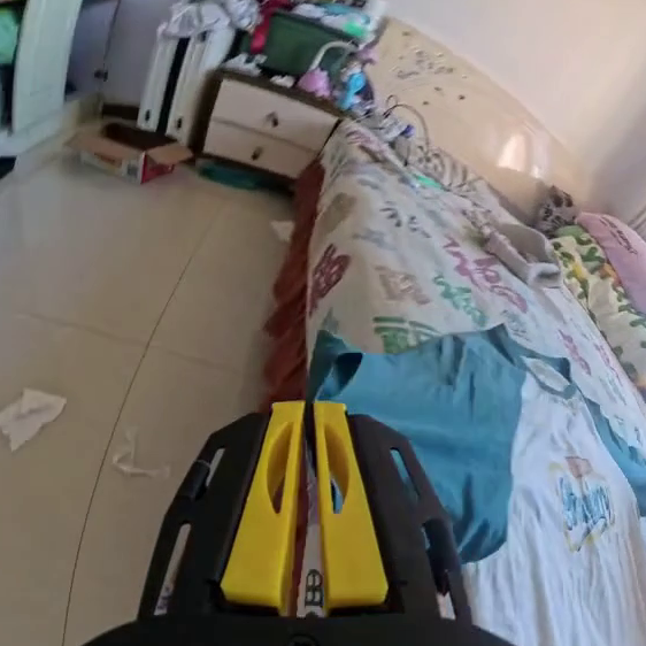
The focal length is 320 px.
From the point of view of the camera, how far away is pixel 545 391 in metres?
0.412

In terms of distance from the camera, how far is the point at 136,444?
54.0 centimetres

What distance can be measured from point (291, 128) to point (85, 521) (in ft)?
4.842

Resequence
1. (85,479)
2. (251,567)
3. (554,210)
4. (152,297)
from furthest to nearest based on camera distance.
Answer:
(554,210), (152,297), (85,479), (251,567)

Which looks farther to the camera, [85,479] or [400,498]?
[85,479]

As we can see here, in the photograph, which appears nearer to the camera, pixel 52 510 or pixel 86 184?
pixel 52 510

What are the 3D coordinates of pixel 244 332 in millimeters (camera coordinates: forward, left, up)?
(849, 209, -22)

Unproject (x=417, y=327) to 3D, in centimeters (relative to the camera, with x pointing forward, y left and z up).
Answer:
(36.8, -11.0, -0.2)

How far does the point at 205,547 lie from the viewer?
0.057 m

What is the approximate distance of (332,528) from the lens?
6.6 cm

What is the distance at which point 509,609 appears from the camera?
0.151m

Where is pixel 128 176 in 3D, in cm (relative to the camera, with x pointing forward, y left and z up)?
(113.9, 77.6, 64.2)

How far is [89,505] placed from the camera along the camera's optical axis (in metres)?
0.423

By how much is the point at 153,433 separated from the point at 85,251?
2.077ft

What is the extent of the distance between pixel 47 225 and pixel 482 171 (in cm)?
213.4

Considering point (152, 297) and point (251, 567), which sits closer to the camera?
point (251, 567)

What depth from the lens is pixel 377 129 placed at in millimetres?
1229

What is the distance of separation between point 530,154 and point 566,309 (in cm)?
137.0

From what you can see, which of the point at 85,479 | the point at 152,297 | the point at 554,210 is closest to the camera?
the point at 85,479

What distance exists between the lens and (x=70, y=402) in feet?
1.743

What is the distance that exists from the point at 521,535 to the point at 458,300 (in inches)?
13.40

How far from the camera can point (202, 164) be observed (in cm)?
134.5

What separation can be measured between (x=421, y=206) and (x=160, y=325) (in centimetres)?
70.1
